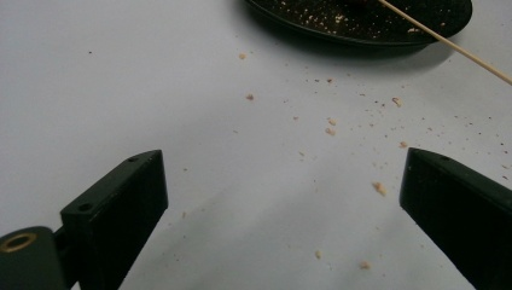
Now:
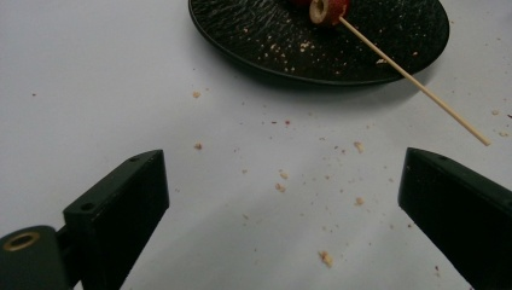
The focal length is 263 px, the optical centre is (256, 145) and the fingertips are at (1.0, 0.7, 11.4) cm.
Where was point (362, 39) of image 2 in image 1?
[394, 10]
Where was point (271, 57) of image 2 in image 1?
[311, 24]
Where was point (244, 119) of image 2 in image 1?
[289, 77]
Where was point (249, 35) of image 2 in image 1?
[288, 7]
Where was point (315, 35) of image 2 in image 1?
[347, 11]
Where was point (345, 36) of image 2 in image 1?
[375, 12]
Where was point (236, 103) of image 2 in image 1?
[279, 64]
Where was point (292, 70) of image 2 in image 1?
[333, 33]
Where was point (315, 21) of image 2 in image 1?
out of view
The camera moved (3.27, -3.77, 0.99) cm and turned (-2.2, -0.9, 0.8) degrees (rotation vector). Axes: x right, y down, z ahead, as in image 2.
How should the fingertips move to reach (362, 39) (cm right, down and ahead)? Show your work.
Same point in image 1: (394, 10)
Lens distortion: small
With the camera's turn undone = (394, 10) rotated by (2.2, 0.9, -0.8) degrees = (400, -6)
Disparity in y = -6 - 39 = -45 px
Pixels from centre = -6 - 145 = -151 px
Depth = (focal length * move down - pixels from centre * move ahead) / disparity = (263 * (-3.77) - (-151) * 0.99) / (-45) = (-991.51 - (-149.49)) / (-45) = -842.02 / (-45) = 18.7 cm
Right of the camera = (x - centre x) * depth / focal length = (362 - 256) * 18.7 / 263 = 7.5 cm
Down from the camera = (y - centre y) * depth / focal length = (39 - 145) * 18.7 / 263 = -7.5 cm
Offset = (right, down, depth) - fingertips = (7.5, -7.5, 18.7) - (1.0, 0.7, 11.4) = (6.5, -8.2, 7.3) cm
Is that point where the fingertips would close? no
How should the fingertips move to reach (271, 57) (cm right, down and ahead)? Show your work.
Same point in image 1: (311, 24)
Lens distortion: small
With the camera's turn undone = (311, 24) rotated by (2.2, 0.9, -0.8) degrees = (315, 10)
Disparity in y = 10 - 57 = -47 px
Pixels from centre = 10 - 145 = -135 px
Depth = (focal length * move down - pixels from centre * move ahead) / disparity = (263 * (-3.77) - (-135) * 0.99) / (-47) = (-991.51 - (-133.65)) / (-47) = -857.86 / (-47) = 18.3 cm
Right of the camera = (x - centre x) * depth / focal length = (271 - 256) * 18.3 / 263 = 1.0 cm
Down from the camera = (y - centre y) * depth / focal length = (57 - 145) * 18.3 / 263 = -6.1 cm
Offset = (right, down, depth) - fingertips = (1.0, -6.1, 18.3) - (1.0, 0.7, 11.4) = (0.0, -6.8, 6.9) cm
Is that point where the fingertips would close? no
